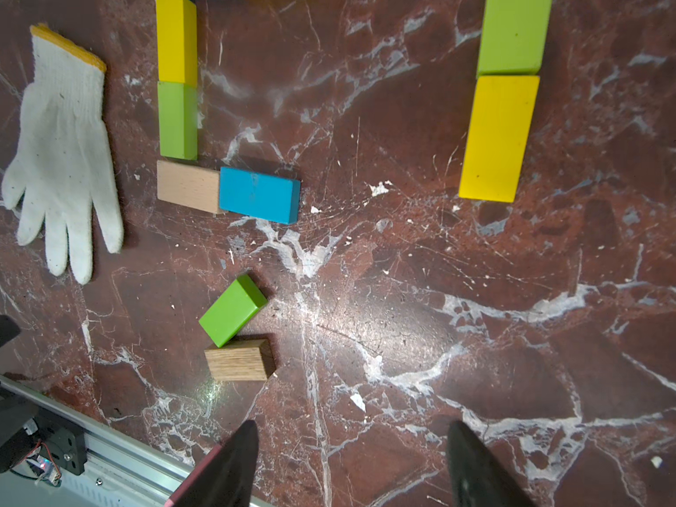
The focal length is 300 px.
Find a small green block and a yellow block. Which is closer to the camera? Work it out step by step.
Small green block: at (175, 95), depth ≈ 21.8 cm
Yellow block: at (505, 95), depth ≈ 15.7 cm
Compare the depths: 15.7 < 21.8
Closer to the camera: yellow block
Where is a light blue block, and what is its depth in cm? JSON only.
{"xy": [260, 195], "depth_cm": 21.4}
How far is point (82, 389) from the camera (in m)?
0.360
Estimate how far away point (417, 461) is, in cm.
24.2
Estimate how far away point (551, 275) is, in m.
0.183
